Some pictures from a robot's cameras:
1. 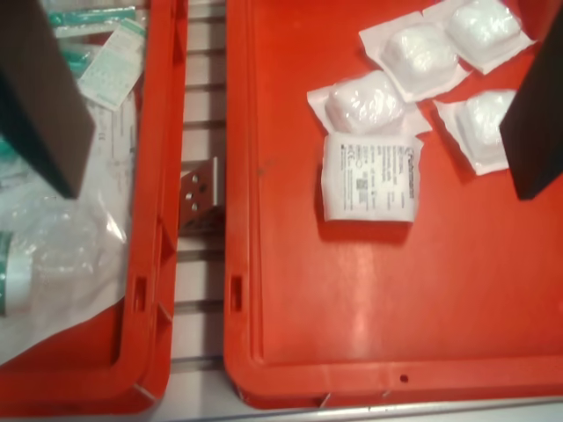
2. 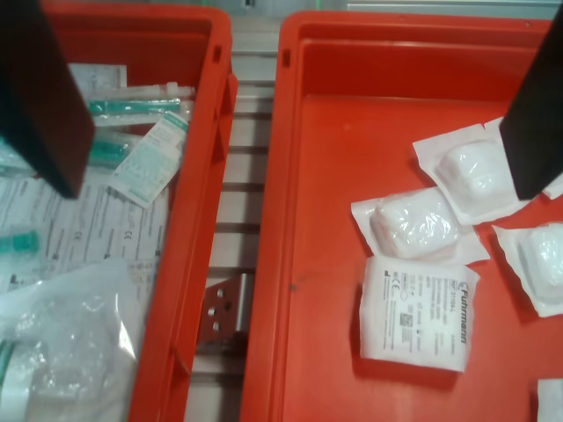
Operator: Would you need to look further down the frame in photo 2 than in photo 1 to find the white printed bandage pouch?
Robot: yes
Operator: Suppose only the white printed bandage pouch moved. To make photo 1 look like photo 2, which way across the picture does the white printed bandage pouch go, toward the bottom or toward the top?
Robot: toward the bottom
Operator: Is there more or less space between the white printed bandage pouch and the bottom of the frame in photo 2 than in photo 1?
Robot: less
